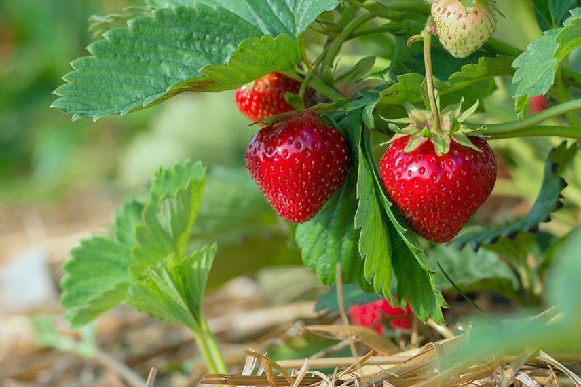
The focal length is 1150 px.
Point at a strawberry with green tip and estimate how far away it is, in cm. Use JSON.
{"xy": [438, 172], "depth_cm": 35.6}
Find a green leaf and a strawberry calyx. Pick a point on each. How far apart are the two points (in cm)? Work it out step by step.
Green leaf: pixel (170, 66), depth ≈ 36.0 cm
Strawberry calyx: pixel (432, 131), depth ≈ 35.6 cm
Offset across the image ≈ 8.4 cm
Depth offset = 36.0 - 35.6 = 0.4 cm
Distance = sqrt(offset across the image^2 + depth offset^2) = sqrt(8.4^2 + 0.4^2) = 8.4 cm
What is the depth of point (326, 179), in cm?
37.7
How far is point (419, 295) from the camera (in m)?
0.378
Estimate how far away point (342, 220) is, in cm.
39.7
